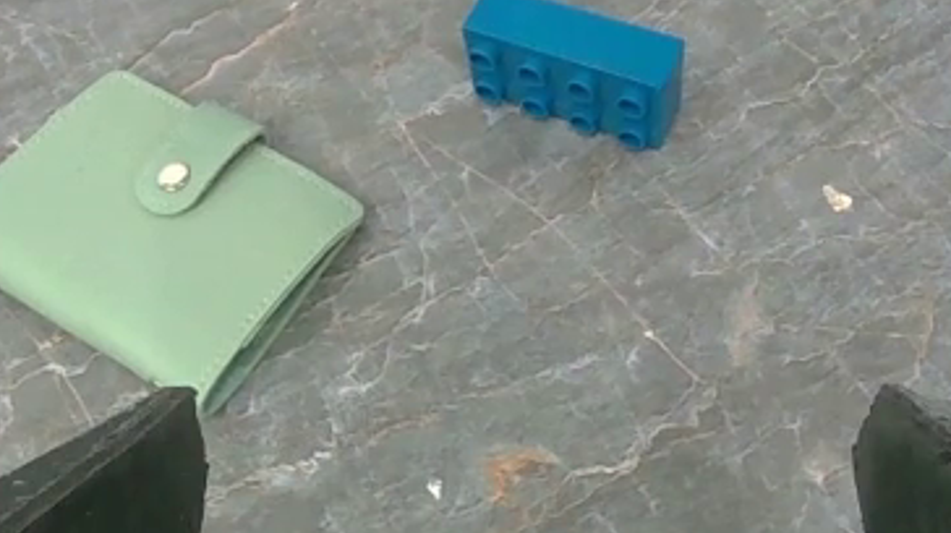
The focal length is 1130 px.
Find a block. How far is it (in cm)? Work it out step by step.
Pixel: (565, 61)
Opposite edges: (463, 35), (681, 99)
Size in the image = sqrt((681 - 463)^2 + (99 - 35)^2) = 227 px
Physical size ≈ 6.7 cm
Distance from the camera = focal length * physical size / size in the image = 1130 * 6.7 / 227 = 33.4 cm
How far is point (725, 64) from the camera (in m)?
0.36
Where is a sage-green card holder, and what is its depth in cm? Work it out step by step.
Pixel: (150, 226)
Opposite edges: (71, 333), (235, 113)
Size in the image = sqrt((235 - 71)^2 + (333 - 113)^2) = 274 px
Physical size ≈ 8.1 cm
Distance from the camera = focal length * physical size / size in the image = 1130 * 8.1 / 274 = 33.4 cm
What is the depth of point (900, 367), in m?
0.31
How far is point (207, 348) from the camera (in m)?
0.31
